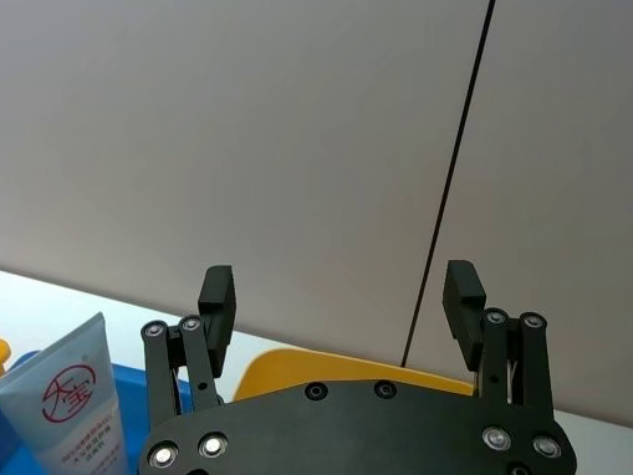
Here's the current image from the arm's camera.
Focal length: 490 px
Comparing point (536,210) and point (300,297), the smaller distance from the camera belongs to point (536,210).
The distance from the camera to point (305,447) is 11.6 centimetres.
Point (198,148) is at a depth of 46.2 centimetres.
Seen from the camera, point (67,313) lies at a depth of 59.5 centimetres.
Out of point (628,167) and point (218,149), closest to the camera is point (628,167).
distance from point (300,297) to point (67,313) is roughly 29.5 centimetres
